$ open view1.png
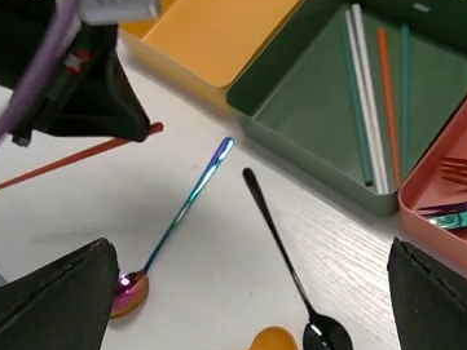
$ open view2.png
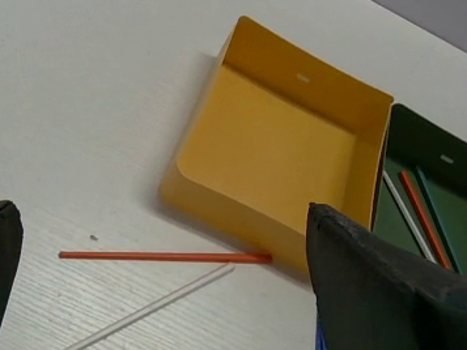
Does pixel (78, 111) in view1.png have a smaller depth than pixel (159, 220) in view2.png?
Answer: yep
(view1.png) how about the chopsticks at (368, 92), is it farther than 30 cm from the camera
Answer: yep
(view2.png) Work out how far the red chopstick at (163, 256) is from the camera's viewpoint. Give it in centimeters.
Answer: 43.4 cm
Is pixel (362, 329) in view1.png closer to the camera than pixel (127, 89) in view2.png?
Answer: yep
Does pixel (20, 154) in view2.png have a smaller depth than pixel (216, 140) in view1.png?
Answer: yep
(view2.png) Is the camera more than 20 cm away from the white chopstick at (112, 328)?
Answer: yep
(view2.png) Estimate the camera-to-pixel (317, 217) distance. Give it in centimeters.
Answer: 14.0 cm
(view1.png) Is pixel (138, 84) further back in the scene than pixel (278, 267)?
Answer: yep
